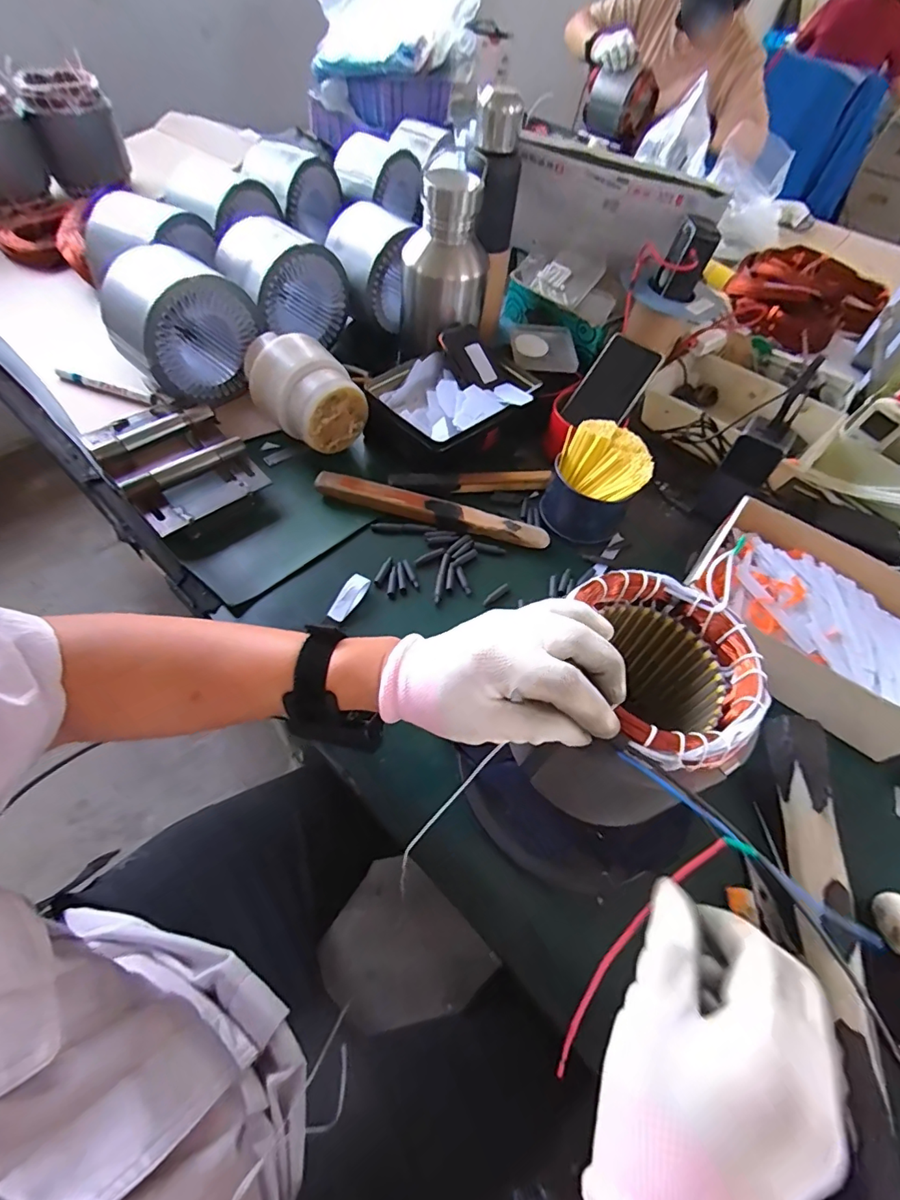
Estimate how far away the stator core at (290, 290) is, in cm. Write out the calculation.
Edges: (219, 243), (347, 318)
True size across the view ≈ 21.1 cm
Size in pixels = sqrt((347 - 219)^2 + (318 - 243)^2) = 148 px
Focal length ≈ 510 px
Distance = focal length * true size / size in pixels = 510 * 21.1 / 148 = 72.7 cm
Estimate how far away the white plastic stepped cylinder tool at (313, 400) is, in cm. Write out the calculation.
Edges: (250, 344), (358, 438)
True size across the view ≈ 17.7 cm
Size in pixels = sqrt((358 - 250)^2 + (438 - 344)^2) = 143 px
Distance = focal length * true size / size in pixels = 510 * 17.7 / 143 = 63.1 cm
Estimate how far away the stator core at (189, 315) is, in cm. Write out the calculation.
Edges: (98, 289), (244, 384)
True size across the view ≈ 22.2 cm
Size in pixels = sqrt((244 - 98)^2 + (384 - 289)^2) = 174 px
Distance = focal length * true size / size in pixels = 510 * 22.2 / 174 = 65.1 cm
